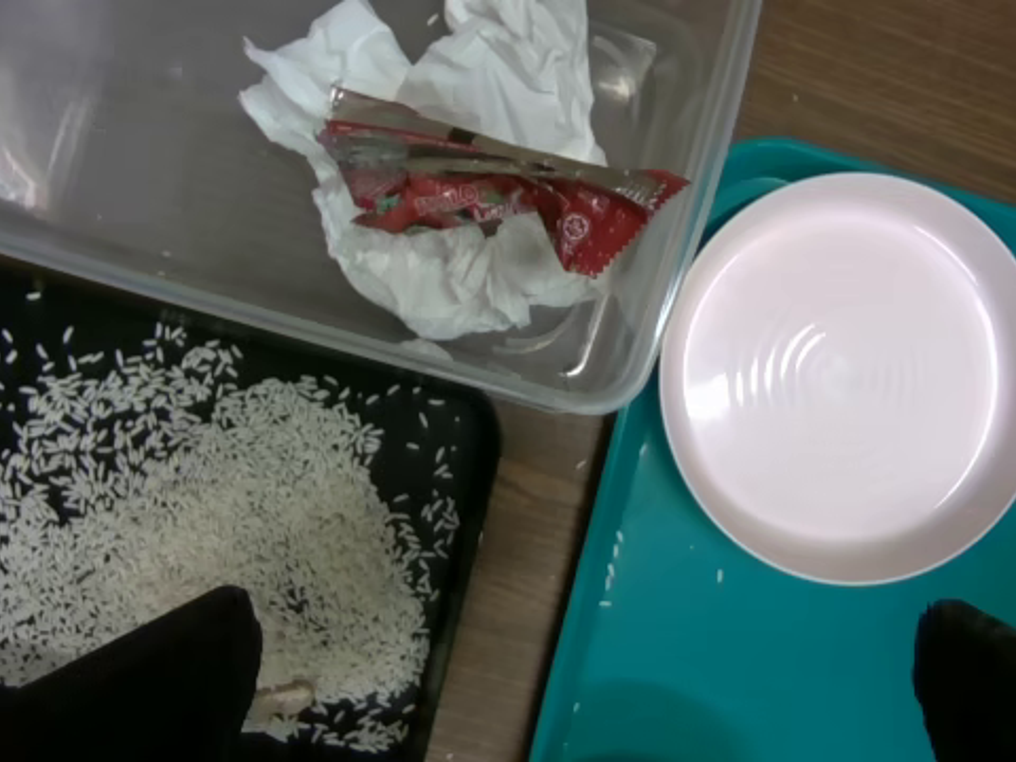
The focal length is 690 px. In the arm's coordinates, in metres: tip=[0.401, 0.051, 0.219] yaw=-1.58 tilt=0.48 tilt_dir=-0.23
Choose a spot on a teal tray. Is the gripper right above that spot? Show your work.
Teal tray: pixel (746, 667)
Going straight down, the gripper lands at: (530, 462)
Offset right in the picture ≈ 0.104 m
Offset up in the picture ≈ -0.098 m
Picture right, in the arm's axes = (cos(yaw), sin(yaw)) = (cos(-1.58), sin(-1.58)) = (-0.009, -1.000)
Picture up, in the arm's axes = (-sin(yaw), cos(yaw)) = (1.000, -0.009)
Move = offset right · picture right + offset up · picture up = 0.104 · (-0.009, -1.000) + (-0.098) · (1.000, -0.009) = (-0.099, -0.103) m
Goal = tip + move = (0.401, 0.051) + (-0.099, -0.103) = (0.302, -0.052) m
Distance to move = √((-0.099)² + (-0.103)²) = 0.143 m
Lined up (within 0.02 m)? 0.143 ≥ 0.02, so no
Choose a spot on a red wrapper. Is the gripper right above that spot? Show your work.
Red wrapper: pixel (434, 176)
Going straight down, the gripper lands at: (530, 462)
Offset right in the picture ≈ -0.038 m
Offset up in the picture ≈ 0.111 m
Picture right, in the arm's axes = (cos(yaw), sin(yaw)) = (cos(-1.58), sin(-1.58)) = (-0.009, -1.000)
Picture up, in the arm's axes = (-sin(yaw), cos(yaw)) = (1.000, -0.009)
Move = offset right · picture right + offset up · picture up = -0.038 · (-0.009, -1.000) + 0.111 · (1.000, -0.009) = (0.111, 0.037) m
Goal = tip + move = (0.401, 0.051) + (0.111, 0.037) = (0.512, 0.088) m
Distance to move = √(0.111² + 0.037²) = 0.117 m
Lined up (within 0.02 m)? 0.117 ≥ 0.02, so no
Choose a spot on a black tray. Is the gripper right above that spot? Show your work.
Black tray: pixel (111, 316)
Going straight down, the gripper lands at: (530, 462)
Offset right in the picture ≈ -0.182 m
Offset up in the picture ≈ 0.063 m
Picture right, in the arm's axes = (cos(yaw), sin(yaw)) = (cos(-1.58), sin(-1.58)) = (-0.009, -1.000)
Picture up, in the arm's axes = (-sin(yaw), cos(yaw)) = (1.000, -0.009)
Move = offset right · picture right + offset up · picture up = -0.182 · (-0.009, -1.000) + 0.063 · (1.000, -0.009) = (0.065, 0.181) m
Goal = tip + move = (0.401, 0.051) + (0.065, 0.181) = (0.466, 0.232) m
Distance to move = √(0.065² + 0.181²) = 0.192 m
Lined up (within 0.02 m)? 0.192 ≥ 0.02, so no
